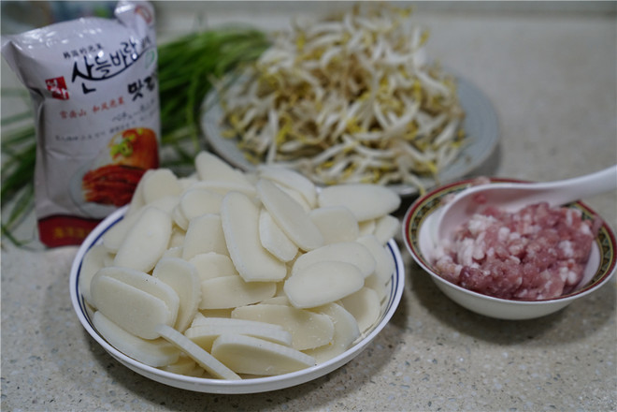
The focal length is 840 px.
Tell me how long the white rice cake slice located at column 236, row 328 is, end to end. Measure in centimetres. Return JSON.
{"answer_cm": 4.9}
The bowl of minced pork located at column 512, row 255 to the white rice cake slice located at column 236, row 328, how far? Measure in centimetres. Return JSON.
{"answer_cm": 15.5}
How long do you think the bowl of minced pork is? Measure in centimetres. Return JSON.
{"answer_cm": 11.4}
